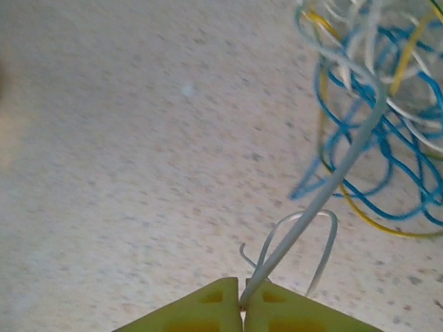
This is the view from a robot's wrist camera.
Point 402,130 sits 157 mm from the camera.
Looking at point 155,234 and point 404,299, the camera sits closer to point 404,299.
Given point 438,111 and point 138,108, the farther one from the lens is point 138,108.
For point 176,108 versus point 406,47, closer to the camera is point 406,47.
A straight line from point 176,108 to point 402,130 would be 143 mm long.
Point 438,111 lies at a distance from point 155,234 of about 179 mm.
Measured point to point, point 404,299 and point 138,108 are 209 mm apart.
